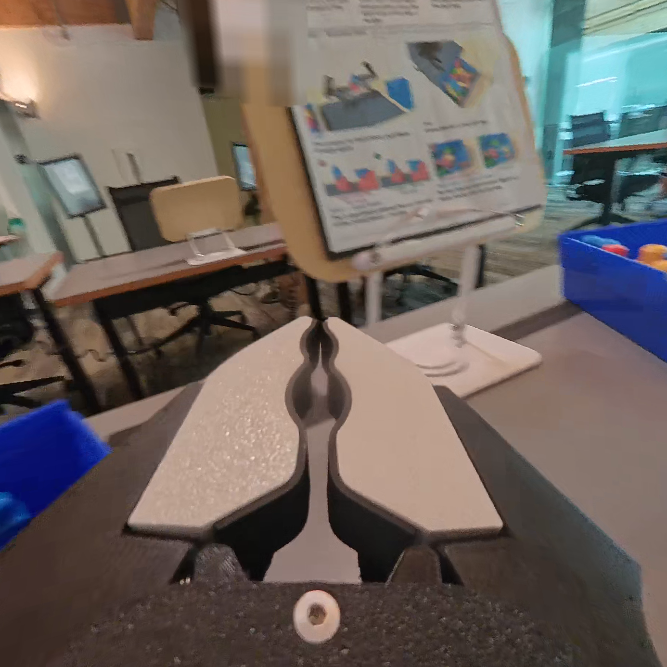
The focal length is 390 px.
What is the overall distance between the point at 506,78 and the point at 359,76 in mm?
190

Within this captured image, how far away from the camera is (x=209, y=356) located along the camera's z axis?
2.33 meters

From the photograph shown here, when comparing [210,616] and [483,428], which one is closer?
[210,616]

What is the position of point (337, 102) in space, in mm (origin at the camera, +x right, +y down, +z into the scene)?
(3, -228, 394)

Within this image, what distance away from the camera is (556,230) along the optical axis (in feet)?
13.05

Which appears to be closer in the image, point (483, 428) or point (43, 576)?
point (43, 576)

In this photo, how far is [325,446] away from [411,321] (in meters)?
0.33

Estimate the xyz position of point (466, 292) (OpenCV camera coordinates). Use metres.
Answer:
(0.178, -0.054, 0.530)

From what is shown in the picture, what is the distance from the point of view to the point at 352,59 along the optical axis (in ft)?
1.31

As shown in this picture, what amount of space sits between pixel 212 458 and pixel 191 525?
0.01m

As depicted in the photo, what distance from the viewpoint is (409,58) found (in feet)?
1.39

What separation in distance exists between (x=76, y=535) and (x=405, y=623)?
0.05m

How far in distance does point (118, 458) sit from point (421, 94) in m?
0.47

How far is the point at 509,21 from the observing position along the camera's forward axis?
5247mm

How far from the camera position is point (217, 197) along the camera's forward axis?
1.61 m

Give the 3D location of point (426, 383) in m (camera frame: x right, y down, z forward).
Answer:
(0.023, 0.013, 0.096)

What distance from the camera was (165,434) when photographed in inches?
3.07

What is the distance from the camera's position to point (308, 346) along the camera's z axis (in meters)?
0.11

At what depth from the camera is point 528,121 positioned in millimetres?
478

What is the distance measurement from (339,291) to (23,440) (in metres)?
2.00
